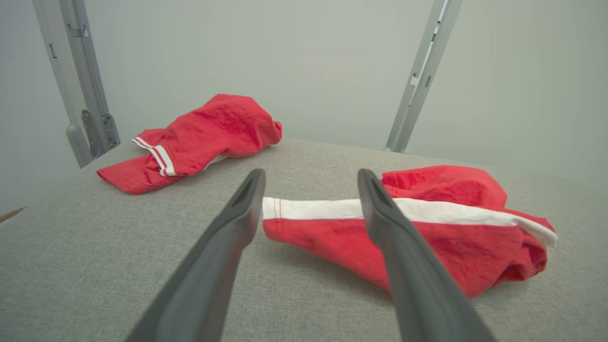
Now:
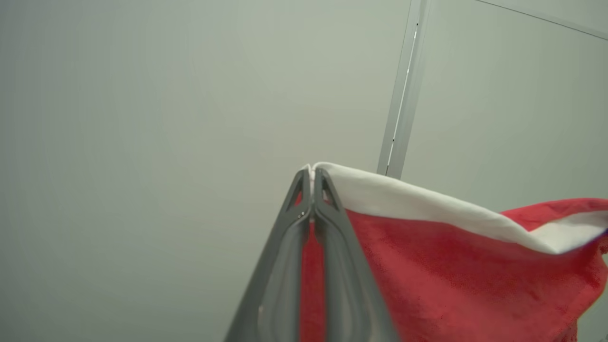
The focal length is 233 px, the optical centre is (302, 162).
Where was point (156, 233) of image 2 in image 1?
[233, 35]
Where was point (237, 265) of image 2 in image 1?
[299, 68]
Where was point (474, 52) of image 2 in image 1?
out of view
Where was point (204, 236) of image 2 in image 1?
[271, 38]
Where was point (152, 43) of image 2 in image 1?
out of view
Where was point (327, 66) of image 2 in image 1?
out of view
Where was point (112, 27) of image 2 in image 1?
out of view
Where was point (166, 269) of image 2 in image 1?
[243, 69]
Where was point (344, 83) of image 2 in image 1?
out of view
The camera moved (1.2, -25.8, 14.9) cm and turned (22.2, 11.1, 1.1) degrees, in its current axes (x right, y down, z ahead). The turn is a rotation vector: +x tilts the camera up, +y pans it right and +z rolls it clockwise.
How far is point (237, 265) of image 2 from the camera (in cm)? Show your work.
In image 1: (299, 68)
Lens distortion: small
With the camera's turn undone = (299, 68) rotated by (-22.2, -11.1, -1.1) degrees = (254, 163)
Shift in y = 163 - 265 = -102 px
Pixels from centre = 163 - 162 = 1 px
Depth = (focal length · move down - pixels from centre · move ahead) / shift = (233 · (-25.8) - 1 · 14.9) / (-102) = (-6011.4 - 14.9) / (-102) = -6026.3 / (-102) = 59.1 cm
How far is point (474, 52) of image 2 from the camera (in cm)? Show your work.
In image 1: out of view, so can't triangulate
Estimated depth ≈ 62.5 cm
